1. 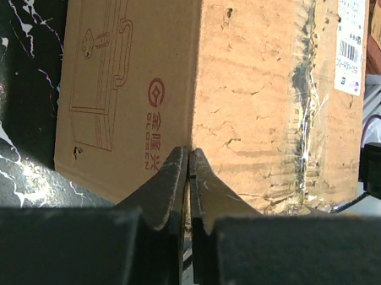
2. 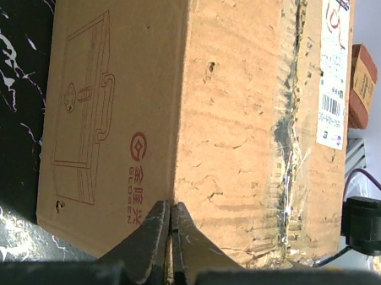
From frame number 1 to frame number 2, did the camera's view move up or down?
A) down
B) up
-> B
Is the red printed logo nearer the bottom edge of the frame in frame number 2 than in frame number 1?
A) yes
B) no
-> A
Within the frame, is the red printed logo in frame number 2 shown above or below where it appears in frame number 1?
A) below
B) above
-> A
